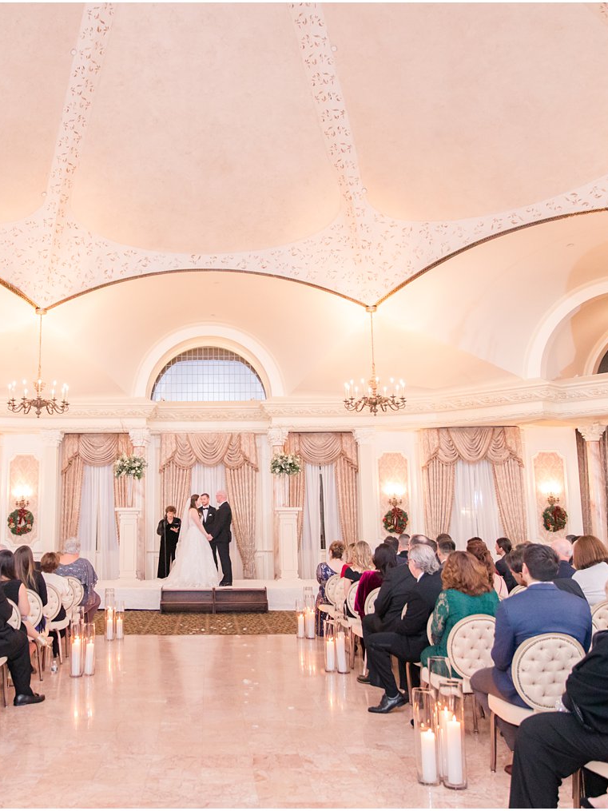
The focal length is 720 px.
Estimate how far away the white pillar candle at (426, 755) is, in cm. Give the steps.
Edges: (427, 726), (428, 785)
True span ≈ 37.4 cm
Apparent span = √((428 - 427)² + (785 - 726)²) = 59 px
Depth = focal length · true span / apparent span = 720 · 37.4 / 59 = 456.4 cm
